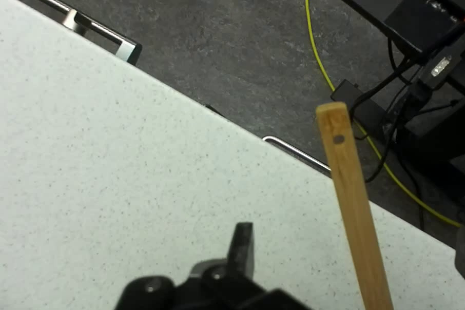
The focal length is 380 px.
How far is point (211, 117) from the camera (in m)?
0.345
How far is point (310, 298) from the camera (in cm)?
32.2
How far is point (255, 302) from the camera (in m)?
0.094
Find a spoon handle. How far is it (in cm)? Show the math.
Position in the image: (355, 210)
Edges: (341, 215), (370, 208)
Apparent size = √((370 - 341)² + (215 - 208)²) = 30 px
Physical size ≈ 1.5 cm
Distance from the camera = focal length · physical size / apparent size = 380 · 1.5 / 30 = 19.0 cm
